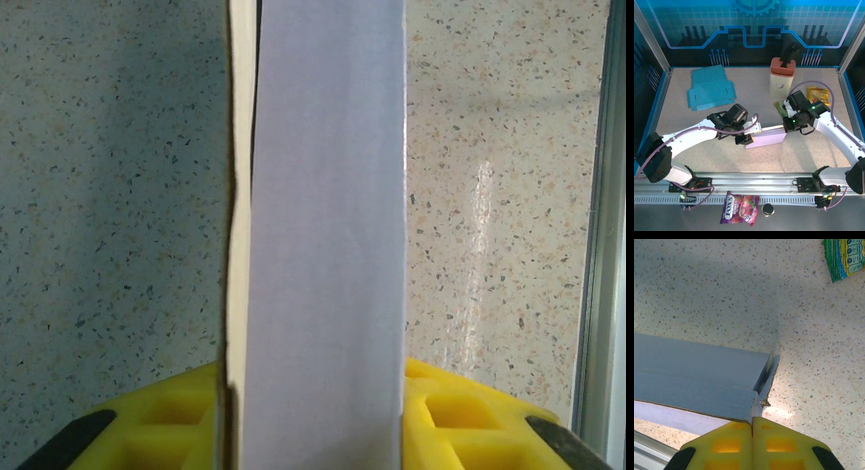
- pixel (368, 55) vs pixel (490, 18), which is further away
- Pixel (490, 18).
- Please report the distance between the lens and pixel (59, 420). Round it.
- 0.19 m.
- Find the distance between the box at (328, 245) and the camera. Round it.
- 0.06 m.
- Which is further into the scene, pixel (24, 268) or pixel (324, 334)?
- Pixel (24, 268).
